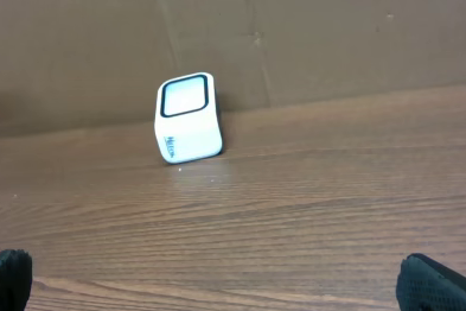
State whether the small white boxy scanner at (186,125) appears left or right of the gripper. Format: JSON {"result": "left"}
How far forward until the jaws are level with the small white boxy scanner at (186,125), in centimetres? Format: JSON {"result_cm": 41.3}
